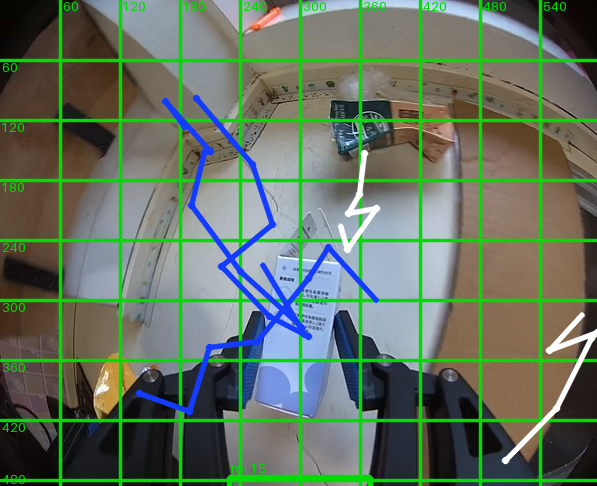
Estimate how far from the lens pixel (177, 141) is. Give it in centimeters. 26
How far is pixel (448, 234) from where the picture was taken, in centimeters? 15
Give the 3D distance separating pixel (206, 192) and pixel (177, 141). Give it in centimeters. 10
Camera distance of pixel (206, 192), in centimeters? 27
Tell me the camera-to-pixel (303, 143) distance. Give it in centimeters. 23
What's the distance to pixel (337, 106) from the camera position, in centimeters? 16
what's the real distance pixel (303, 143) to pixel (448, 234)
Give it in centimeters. 17
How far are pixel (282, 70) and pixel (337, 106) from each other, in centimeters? 15
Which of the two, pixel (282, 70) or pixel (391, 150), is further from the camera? pixel (282, 70)
